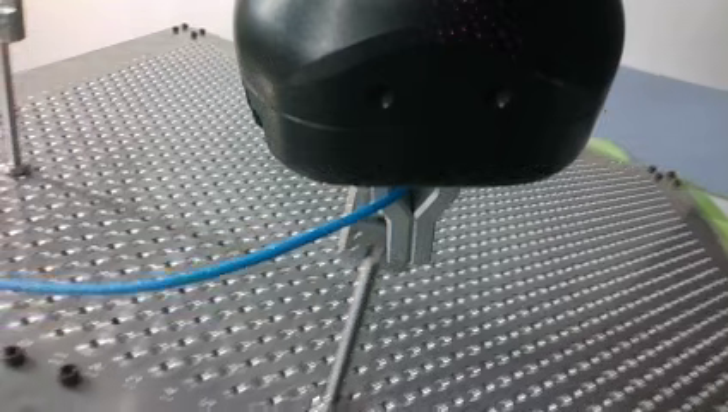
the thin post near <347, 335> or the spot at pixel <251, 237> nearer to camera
The thin post near <347, 335>
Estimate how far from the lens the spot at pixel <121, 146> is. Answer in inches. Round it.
19 inches
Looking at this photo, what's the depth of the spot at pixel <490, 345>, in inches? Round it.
14 inches
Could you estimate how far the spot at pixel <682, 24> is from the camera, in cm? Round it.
125 centimeters
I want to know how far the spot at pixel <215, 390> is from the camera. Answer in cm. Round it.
28 centimeters
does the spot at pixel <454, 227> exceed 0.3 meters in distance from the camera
Yes
